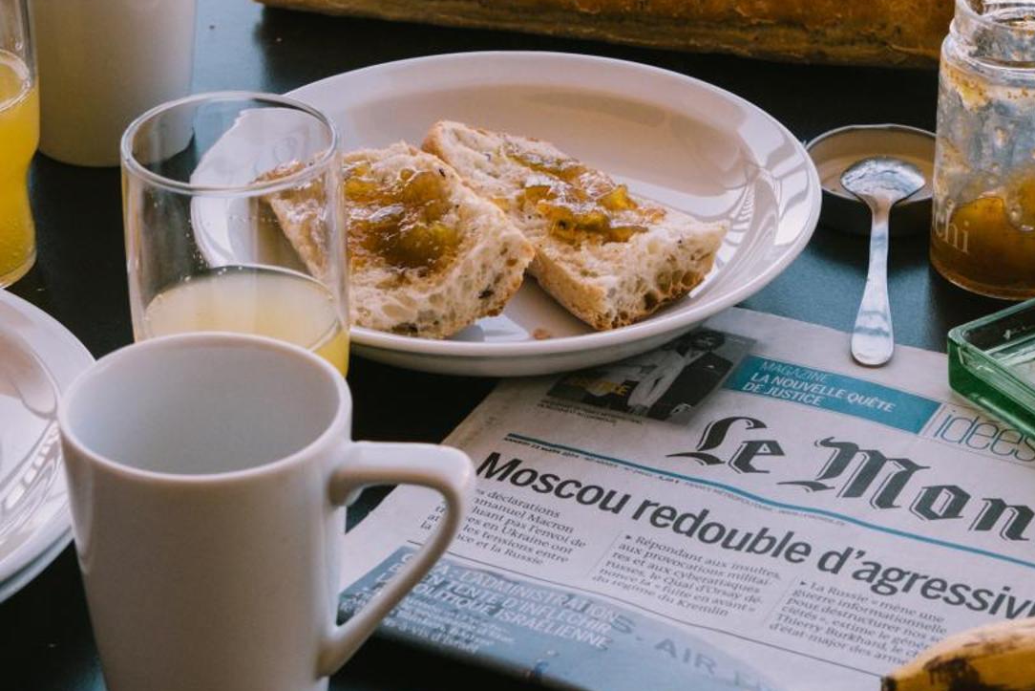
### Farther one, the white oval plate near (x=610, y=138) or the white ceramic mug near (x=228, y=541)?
white oval plate

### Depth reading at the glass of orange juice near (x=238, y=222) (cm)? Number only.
96.7

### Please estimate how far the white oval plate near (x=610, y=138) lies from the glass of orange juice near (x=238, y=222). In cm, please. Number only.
24.6

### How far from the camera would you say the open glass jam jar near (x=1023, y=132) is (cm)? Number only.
108.2

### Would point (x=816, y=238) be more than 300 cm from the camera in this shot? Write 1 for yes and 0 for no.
0

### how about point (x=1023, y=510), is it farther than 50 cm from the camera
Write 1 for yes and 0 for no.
1

